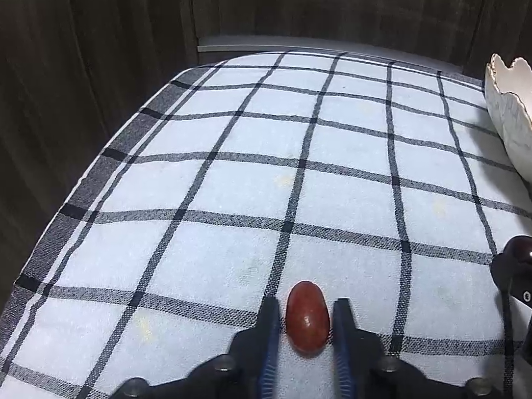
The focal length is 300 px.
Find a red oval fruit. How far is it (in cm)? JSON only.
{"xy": [308, 325], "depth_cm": 11.3}
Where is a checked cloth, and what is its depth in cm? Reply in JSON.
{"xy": [367, 179], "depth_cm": 18.6}
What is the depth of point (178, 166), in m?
0.183
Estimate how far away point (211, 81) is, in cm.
26.4
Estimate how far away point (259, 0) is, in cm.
47.3
